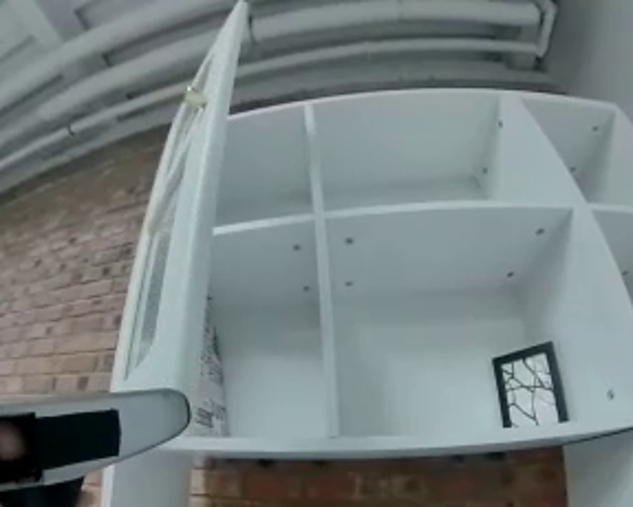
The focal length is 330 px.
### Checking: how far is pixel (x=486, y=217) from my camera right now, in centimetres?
Somewhere near 49.5 centimetres.

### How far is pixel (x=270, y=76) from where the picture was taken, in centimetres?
127.8 centimetres or so.

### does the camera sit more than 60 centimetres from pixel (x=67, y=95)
Yes

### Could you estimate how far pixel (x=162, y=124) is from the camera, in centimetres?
Estimated at 133.4 centimetres.

